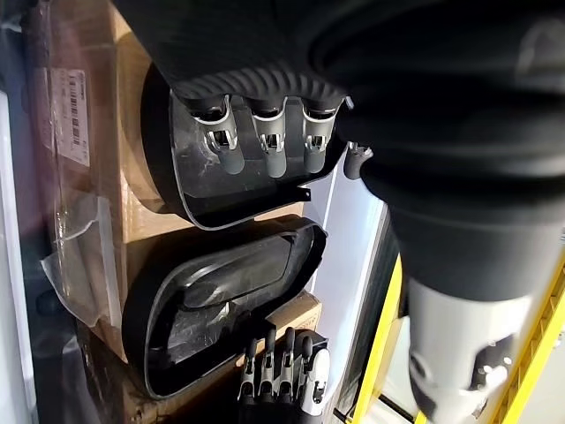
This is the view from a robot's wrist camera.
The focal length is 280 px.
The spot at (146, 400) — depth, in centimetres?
Estimated at 26.4 cm.
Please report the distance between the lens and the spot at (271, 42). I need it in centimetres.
6.7 cm or so.
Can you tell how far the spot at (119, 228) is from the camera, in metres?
Estimated at 0.226 m.
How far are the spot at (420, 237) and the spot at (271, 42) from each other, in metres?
About 0.057 m.
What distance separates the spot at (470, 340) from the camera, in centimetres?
Estimated at 6.3 cm.
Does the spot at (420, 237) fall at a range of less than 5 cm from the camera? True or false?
false
